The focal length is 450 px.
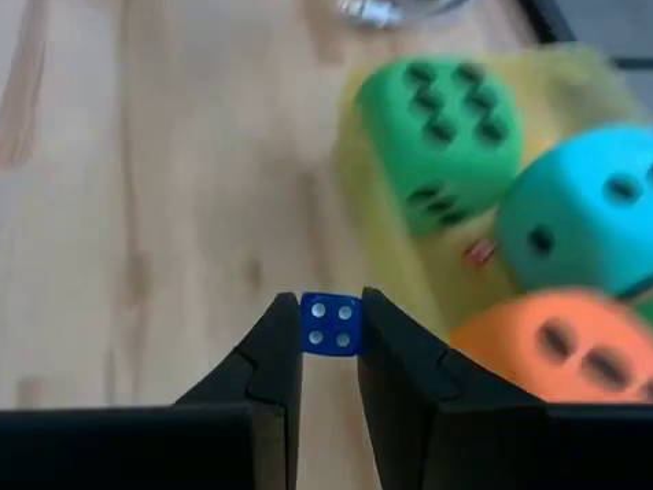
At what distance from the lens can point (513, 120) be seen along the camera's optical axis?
24.1 centimetres

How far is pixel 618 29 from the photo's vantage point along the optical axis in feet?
6.507

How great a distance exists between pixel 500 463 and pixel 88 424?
3.9cm

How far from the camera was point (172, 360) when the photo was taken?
234mm

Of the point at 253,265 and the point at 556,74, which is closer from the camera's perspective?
the point at 253,265

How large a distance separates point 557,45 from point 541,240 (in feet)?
0.742

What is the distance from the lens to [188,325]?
0.800 feet

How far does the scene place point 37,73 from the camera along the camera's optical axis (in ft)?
0.958

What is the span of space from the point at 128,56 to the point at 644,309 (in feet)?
1.150

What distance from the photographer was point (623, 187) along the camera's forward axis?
237 mm

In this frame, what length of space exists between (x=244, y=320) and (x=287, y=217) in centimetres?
7.2

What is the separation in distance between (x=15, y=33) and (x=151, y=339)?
0.248 m

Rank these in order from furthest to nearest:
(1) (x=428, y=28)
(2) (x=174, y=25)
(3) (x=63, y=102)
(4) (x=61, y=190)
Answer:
(1) (x=428, y=28) > (2) (x=174, y=25) > (3) (x=63, y=102) > (4) (x=61, y=190)

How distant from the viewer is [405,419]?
7.0 centimetres

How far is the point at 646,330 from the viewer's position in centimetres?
21.6

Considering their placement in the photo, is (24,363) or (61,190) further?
(61,190)

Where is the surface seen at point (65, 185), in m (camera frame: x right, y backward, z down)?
(-0.160, -0.263, -0.036)

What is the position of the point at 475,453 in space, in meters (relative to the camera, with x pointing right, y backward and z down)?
(0.016, -0.050, 0.023)

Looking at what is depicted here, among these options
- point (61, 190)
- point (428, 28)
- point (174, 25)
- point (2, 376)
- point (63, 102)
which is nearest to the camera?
point (2, 376)

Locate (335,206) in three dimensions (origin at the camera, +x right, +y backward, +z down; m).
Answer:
(0.005, -0.295, -0.025)

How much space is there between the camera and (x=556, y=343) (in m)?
0.187

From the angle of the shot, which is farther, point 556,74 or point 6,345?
point 556,74

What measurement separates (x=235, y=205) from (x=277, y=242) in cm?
3.7
